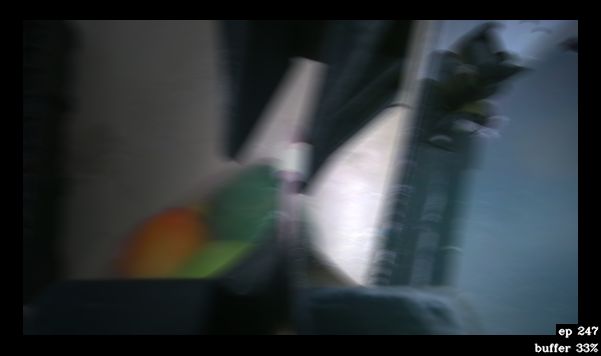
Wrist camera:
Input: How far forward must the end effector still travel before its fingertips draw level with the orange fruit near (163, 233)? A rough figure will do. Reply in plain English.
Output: The orange fruit near (163, 233) is 29 millimetres ahead.
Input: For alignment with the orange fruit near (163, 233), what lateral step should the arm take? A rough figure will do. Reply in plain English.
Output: From here, 98 millimetres to the left.
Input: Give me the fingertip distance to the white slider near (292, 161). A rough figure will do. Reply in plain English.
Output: 45 millimetres in a straight line.
